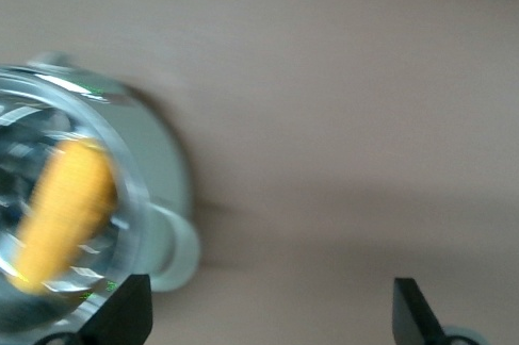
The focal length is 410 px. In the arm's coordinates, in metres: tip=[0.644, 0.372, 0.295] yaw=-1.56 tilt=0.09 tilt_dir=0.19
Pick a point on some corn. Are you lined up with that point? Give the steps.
Corn: at (74, 194)
Going straight down, the gripper lands at: (295, 183)
Error right in the picture ≈ -0.204 m
Error up in the picture ≈ 0.004 m
Picture right, in the arm's axes = (cos(yaw), sin(yaw)) = (cos(-1.56), sin(-1.56)) = (0.011, -1.000)
Picture up, in the arm's axes = (-sin(yaw), cos(yaw)) = (1.000, 0.011)
Move = error right × picture right + error up × picture up = -0.204 × (0.011, -1.000) + 0.004 × (1.000, 0.011) = (0.002, 0.204) m
Goal = tip + move = (0.644, 0.372) + (0.002, 0.204) = (0.646, 0.576) m
Distance to move = √(0.002² + 0.204²) = 0.204 m
Lined up (within 0.02 m)? 0.204 ≥ 0.02, so no
